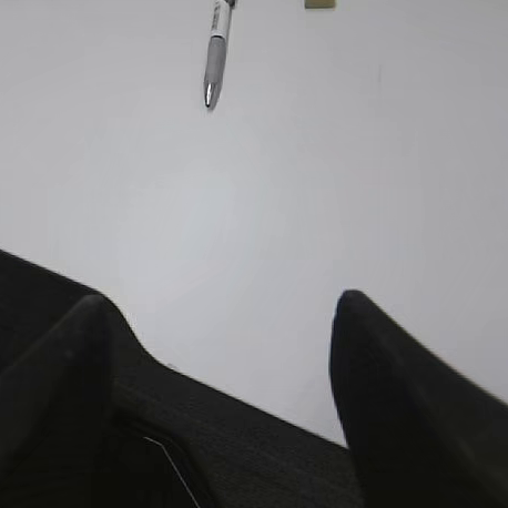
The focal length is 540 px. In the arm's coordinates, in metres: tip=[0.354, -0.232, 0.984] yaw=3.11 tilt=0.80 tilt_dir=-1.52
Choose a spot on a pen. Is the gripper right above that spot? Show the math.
Pen: at (221, 43)
Where the gripper would land: (247, 393)
Gap right in the image ≈ -0.011 m
Gap up in the image ≈ 0.235 m
Image right, in the arm's axes = (cos(yaw), sin(yaw)) = (cos(3.11), sin(3.11)) = (-1.000, 0.032)
Image up, in the arm's axes = (-sin(yaw), cos(yaw)) = (-0.032, -1.000)
Move = gap right × image right + gap up × image up = -0.011 × (-1.000, 0.032) + 0.235 × (-0.032, -1.000) = (0.003, -0.235) m
New position = tip + move = (0.354, -0.232) + (0.003, -0.235) = (0.357, -0.467) m
Length of the move = √(0.003² + (-0.235)²) = 0.235 m
Lined up (within 0.02 m)? 0.235 ≥ 0.02, so no
